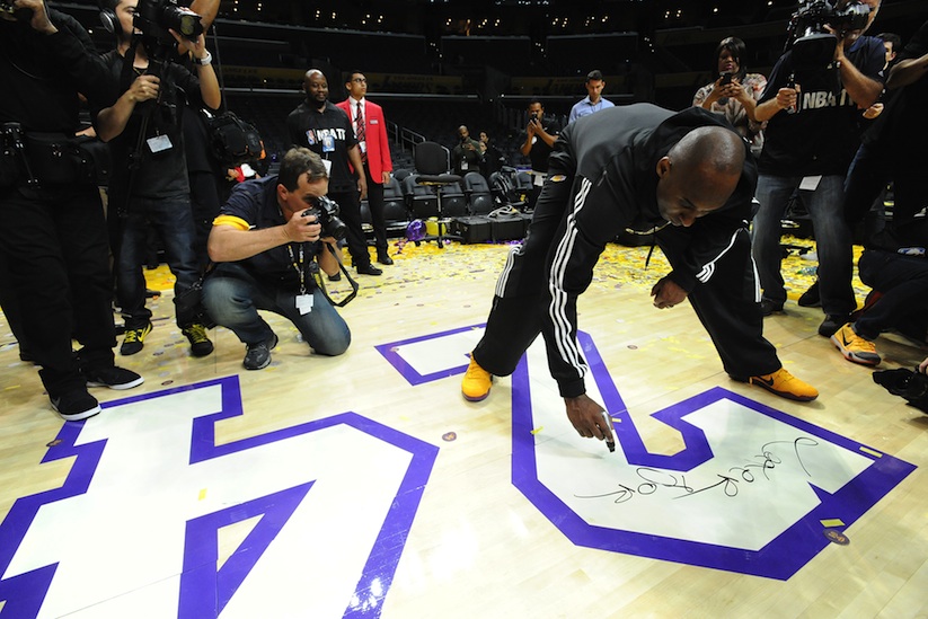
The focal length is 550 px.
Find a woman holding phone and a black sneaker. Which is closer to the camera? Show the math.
Woman holding phone: at (734, 91), depth ≈ 303.4 cm
Black sneaker: at (113, 378), depth ≈ 249.8 cm
Compare the depths: 249.8 < 303.4
Closer to the camera: black sneaker
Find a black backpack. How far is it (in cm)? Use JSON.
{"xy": [233, 139], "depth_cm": 305.7}
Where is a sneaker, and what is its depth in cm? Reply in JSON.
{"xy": [786, 386], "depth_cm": 234.7}
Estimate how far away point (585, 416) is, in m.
1.757
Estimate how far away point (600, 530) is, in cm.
169.0
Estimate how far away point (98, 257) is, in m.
2.369
